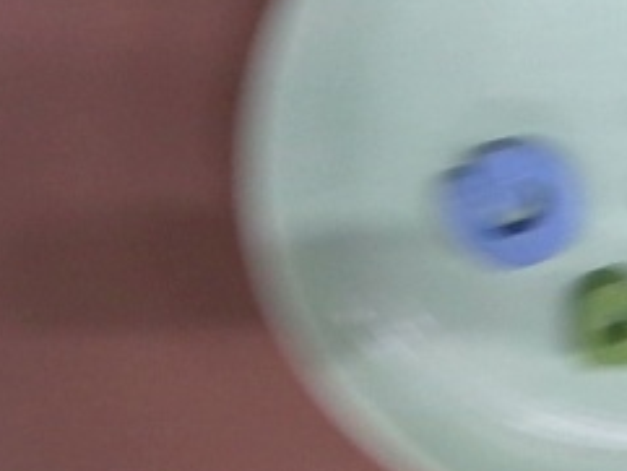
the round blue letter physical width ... 3 centimeters
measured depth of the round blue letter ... 24 centimeters
